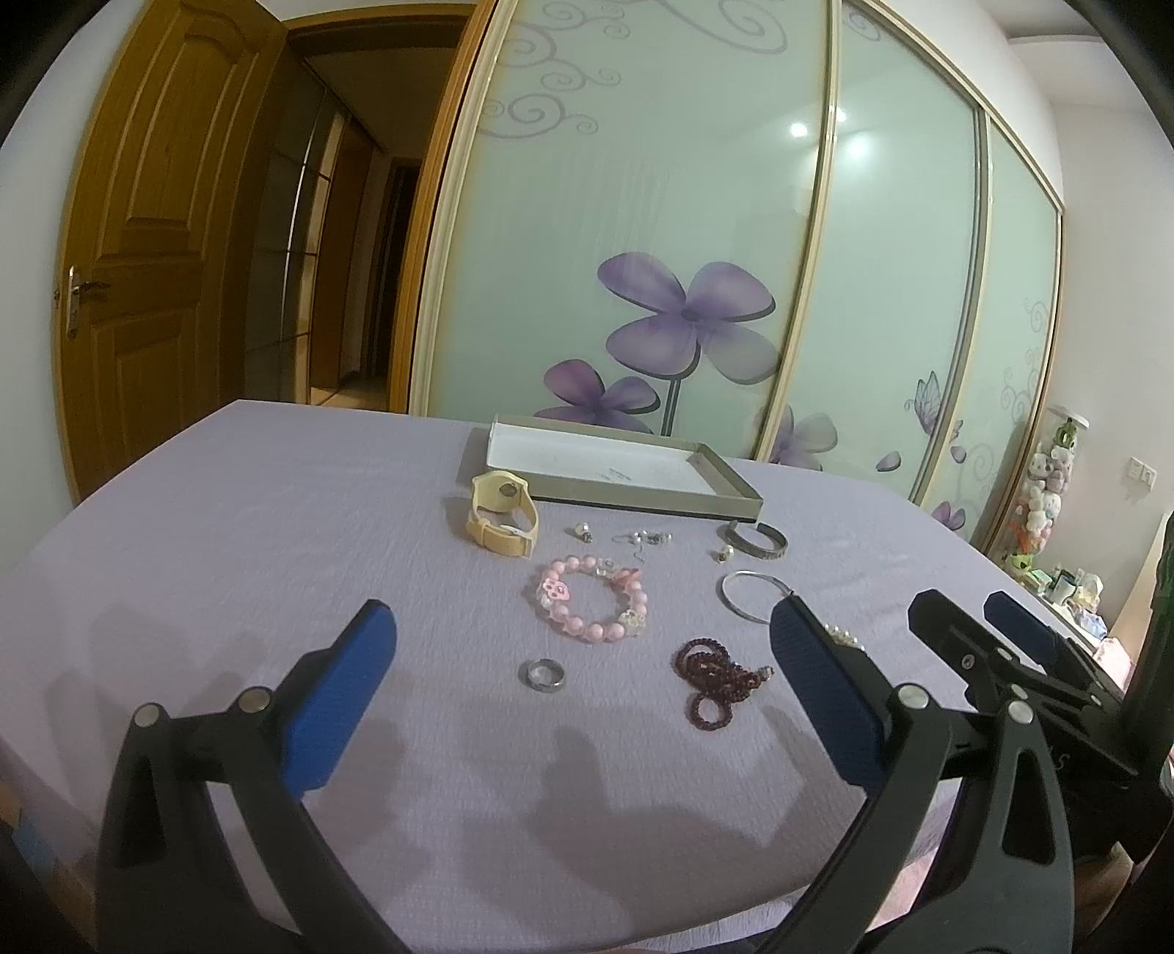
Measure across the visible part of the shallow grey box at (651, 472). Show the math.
Actual size ≈ 30.9 cm
Edges: (487, 451), (751, 486)
Apparent size = sqrt((751 - 487)^2 + (486 - 451)^2) = 266 px
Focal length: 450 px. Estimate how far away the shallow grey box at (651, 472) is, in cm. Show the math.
Depth = focal length * actual size / apparent size = 450 * 30.9 / 266 = 52.3 cm
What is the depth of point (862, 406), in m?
1.133
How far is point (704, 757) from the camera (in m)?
0.191
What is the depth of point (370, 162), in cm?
262.6
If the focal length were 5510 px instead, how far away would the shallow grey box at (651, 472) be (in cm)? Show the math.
Depth = focal length * actual size / apparent size = 5510 * 30.9 / 266 = 640.1 cm
